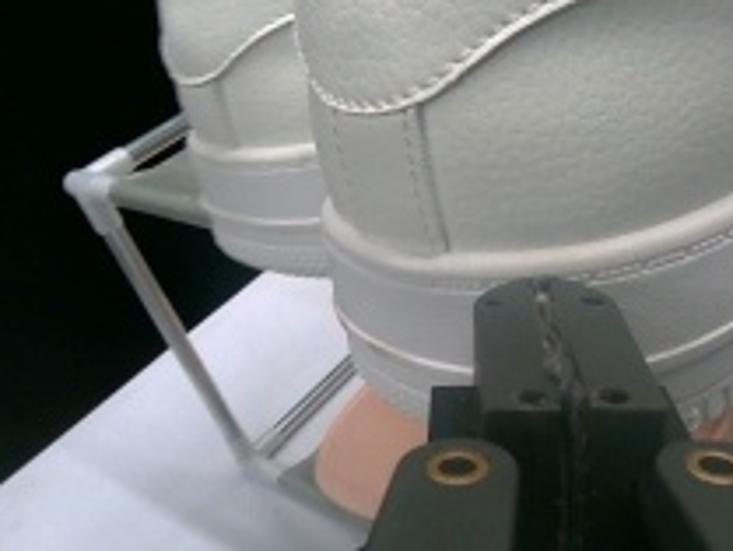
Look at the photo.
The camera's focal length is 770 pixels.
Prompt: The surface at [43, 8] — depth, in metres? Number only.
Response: 1.230

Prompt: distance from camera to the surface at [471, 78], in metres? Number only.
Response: 0.125

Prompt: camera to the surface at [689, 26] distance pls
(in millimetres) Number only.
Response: 116

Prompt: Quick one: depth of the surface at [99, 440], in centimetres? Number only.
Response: 51.8

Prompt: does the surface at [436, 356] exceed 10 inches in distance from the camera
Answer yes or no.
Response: No.

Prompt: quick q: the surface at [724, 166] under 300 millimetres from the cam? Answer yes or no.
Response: Yes.

